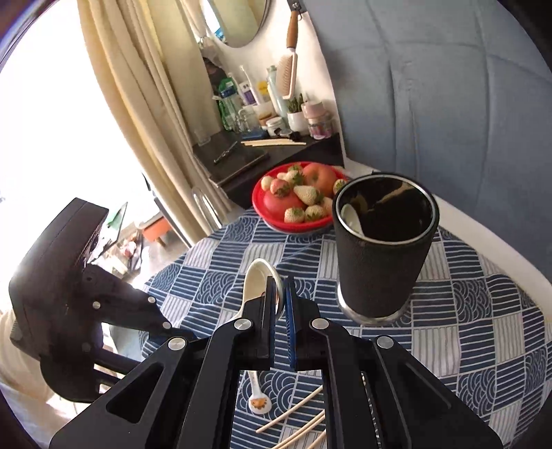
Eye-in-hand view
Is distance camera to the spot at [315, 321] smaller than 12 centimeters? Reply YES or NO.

YES

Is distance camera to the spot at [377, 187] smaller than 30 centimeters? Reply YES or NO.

YES

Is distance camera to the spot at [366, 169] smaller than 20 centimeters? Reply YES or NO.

NO

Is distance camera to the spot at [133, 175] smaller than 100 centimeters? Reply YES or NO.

NO

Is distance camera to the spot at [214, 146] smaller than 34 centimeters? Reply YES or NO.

NO

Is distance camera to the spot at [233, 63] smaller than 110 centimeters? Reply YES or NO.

YES

